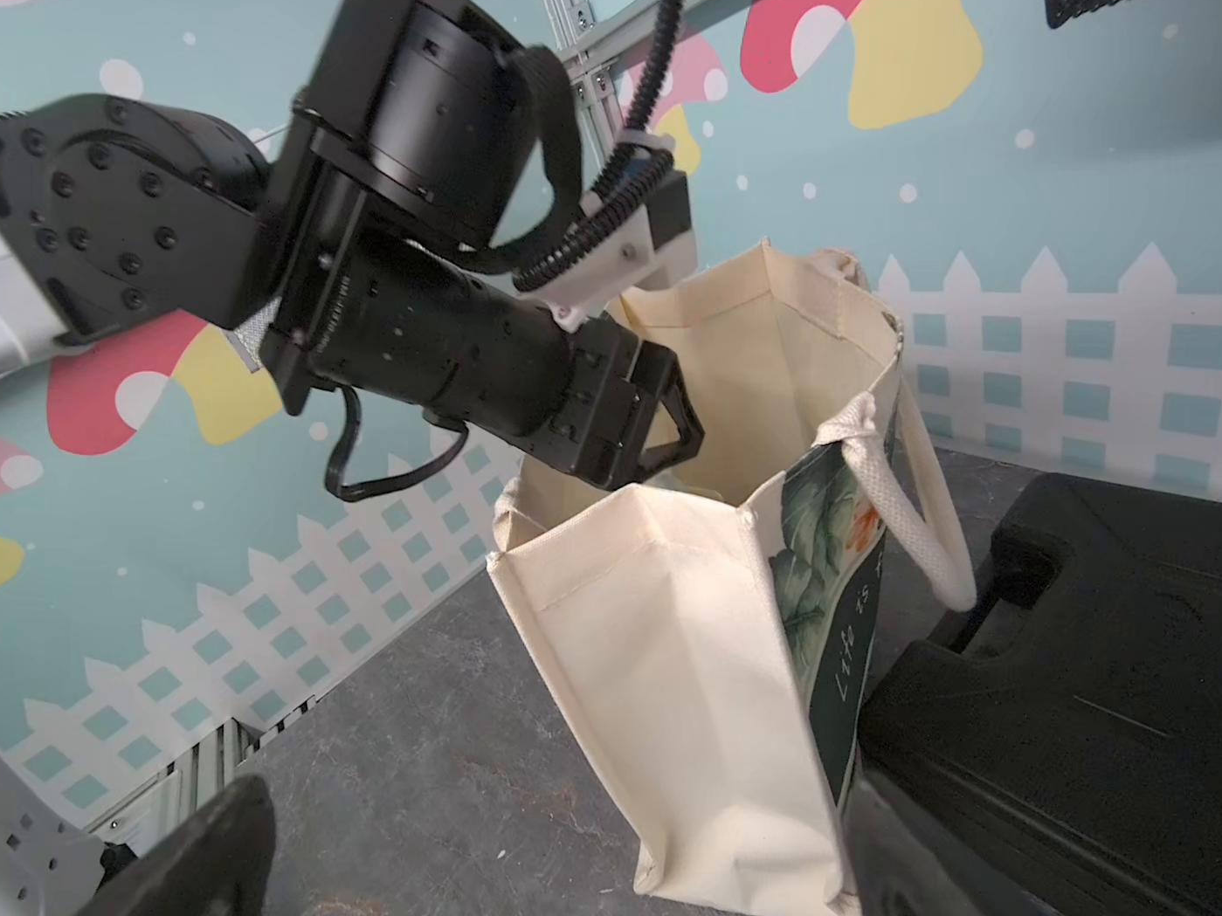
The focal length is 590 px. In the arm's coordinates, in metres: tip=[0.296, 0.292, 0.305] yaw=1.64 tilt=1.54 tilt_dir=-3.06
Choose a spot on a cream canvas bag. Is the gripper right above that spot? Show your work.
Cream canvas bag: at (680, 662)
Where the gripper would land: below the picture
Offset right in the picture ≈ 0.008 m
Offset up in the picture ≈ 0.145 m
Picture right, in the arm's axes = (cos(yaw), sin(yaw)) = (cos(1.64), sin(1.64)) = (-0.069, 0.998)
Picture up, in the arm's axes = (-sin(yaw), cos(yaw)) = (-0.998, -0.069)
Move = offset right × picture right + offset up × picture up = 0.008 × (-0.069, 0.998) + 0.145 × (-0.998, -0.069) = (-0.145, -0.002) m
Goal = tip + move = (0.296, 0.292) + (-0.145, -0.002) = (0.151, 0.290) m
Distance to move = √((-0.145)² + (-0.002)²) = 0.145 m
Lined up (within 0.02 m)? 0.145 ≥ 0.02, so no
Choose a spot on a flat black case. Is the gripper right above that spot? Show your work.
Flat black case: at (1143, 662)
Where the gripper would land: below the picture
Offset right in the picture ≈ 0.217 m
Offset up in the picture ≈ 0.157 m
Picture right, in the arm's axes = (cos(yaw), sin(yaw)) = (cos(1.64), sin(1.64)) = (-0.069, 0.998)
Picture up, in the arm's axes = (-sin(yaw), cos(yaw)) = (-0.998, -0.069)
Move = offset right × picture right + offset up × picture up = 0.217 × (-0.069, 0.998) + 0.157 × (-0.998, -0.069) = (-0.172, 0.206) m
Goal = tip + move = (0.296, 0.292) + (-0.172, 0.206) = (0.124, 0.498) m
Distance to move = √((-0.172)² + 0.206²) = 0.268 m
Lined up (within 0.02 m)? 0.268 ≥ 0.02, so no
